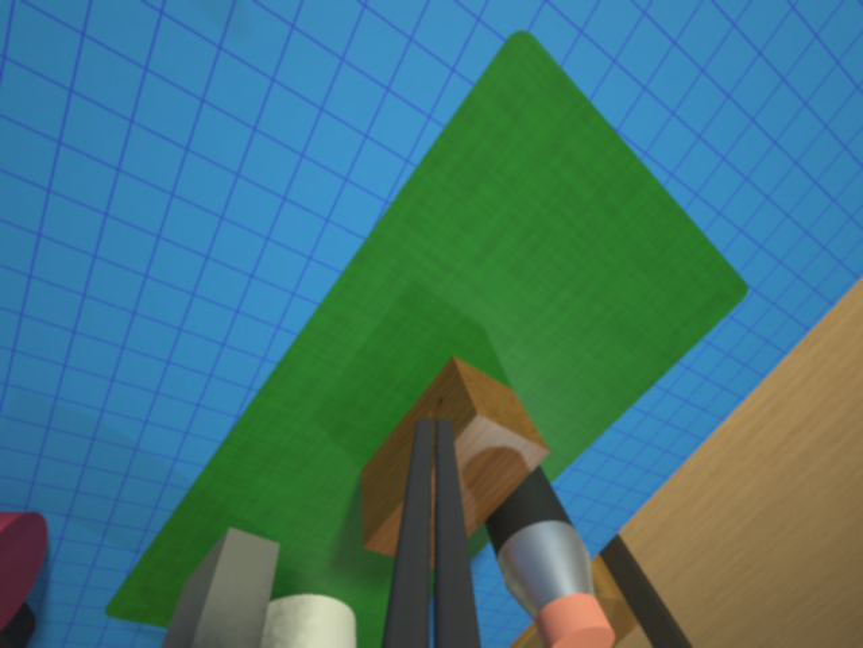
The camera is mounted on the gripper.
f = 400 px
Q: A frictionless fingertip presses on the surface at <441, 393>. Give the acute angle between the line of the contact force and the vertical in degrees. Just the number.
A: 89
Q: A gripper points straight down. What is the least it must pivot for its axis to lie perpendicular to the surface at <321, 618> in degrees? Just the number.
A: 89
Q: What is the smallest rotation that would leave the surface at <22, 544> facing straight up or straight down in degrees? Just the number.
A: 90
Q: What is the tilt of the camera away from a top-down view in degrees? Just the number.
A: 27
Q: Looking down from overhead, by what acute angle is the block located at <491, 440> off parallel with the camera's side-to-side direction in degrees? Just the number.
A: 54
